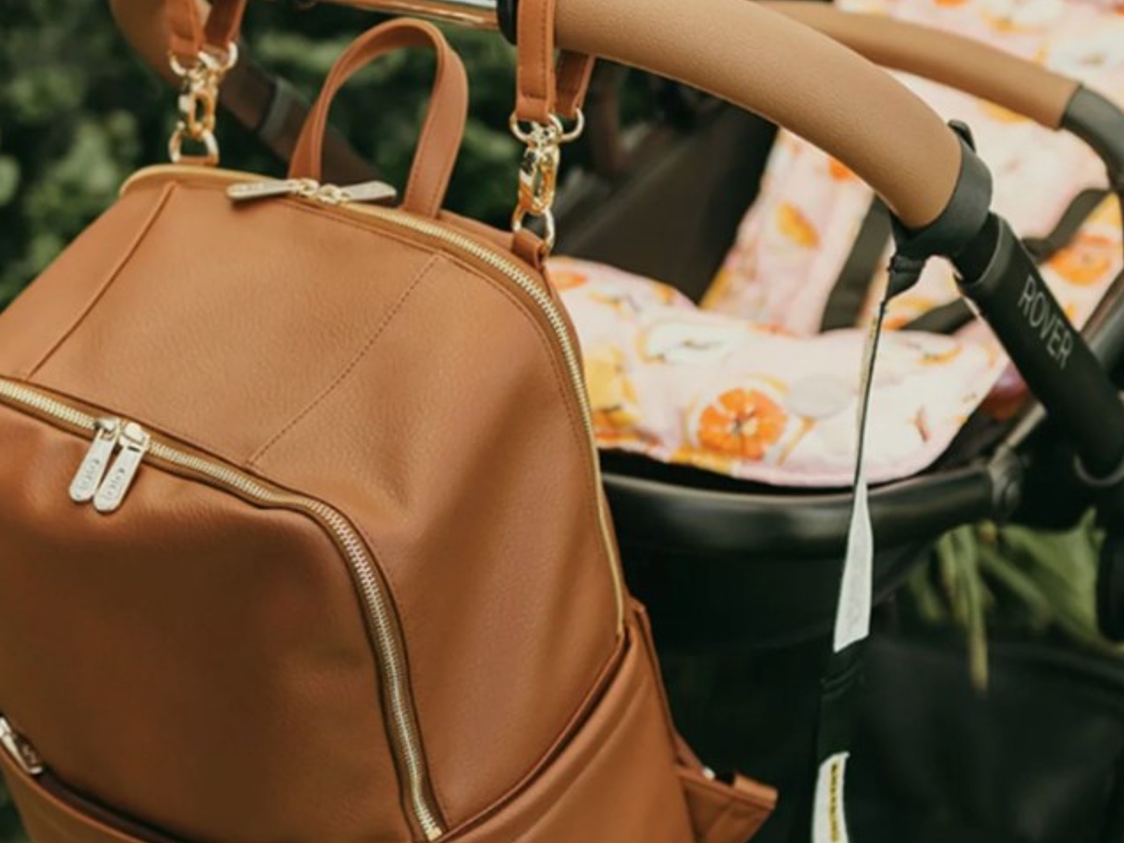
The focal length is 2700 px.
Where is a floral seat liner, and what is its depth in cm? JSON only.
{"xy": [819, 210], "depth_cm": 181.4}
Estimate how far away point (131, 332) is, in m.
1.277
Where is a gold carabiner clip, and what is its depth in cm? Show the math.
Pixel: (540, 170)
Edge pixels: (539, 235), (551, 115)
Apparent size = √((551 − 539)² + (235 − 115)²) = 121 px
Real size ≈ 5.6 cm
Depth = focal length × real size / apparent size = 2700 × 5.6 / 121 = 125.0 cm
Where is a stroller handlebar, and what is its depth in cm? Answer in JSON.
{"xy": [583, 22], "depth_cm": 122.6}
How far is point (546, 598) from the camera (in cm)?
124.8
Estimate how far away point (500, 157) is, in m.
2.266
